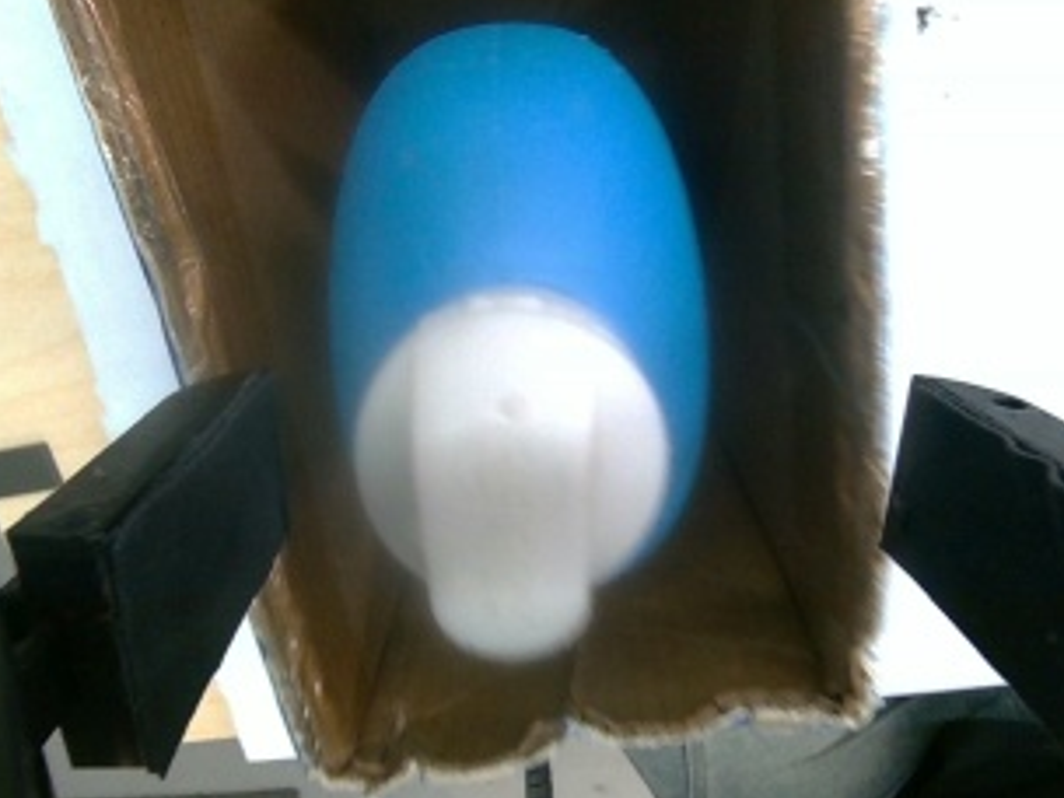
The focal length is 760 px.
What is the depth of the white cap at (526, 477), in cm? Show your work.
Physical span ≈ 2.7 cm
Edges: (424, 319), (595, 584)
Span in the image = √((595 − 424)² + (584 − 319)²) = 315 px
Distance = focal length × physical span / span in the image = 760 × 2.7 / 315 = 6.5 cm
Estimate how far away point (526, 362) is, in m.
0.063
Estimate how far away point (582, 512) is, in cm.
6.3
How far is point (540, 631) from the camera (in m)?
0.064
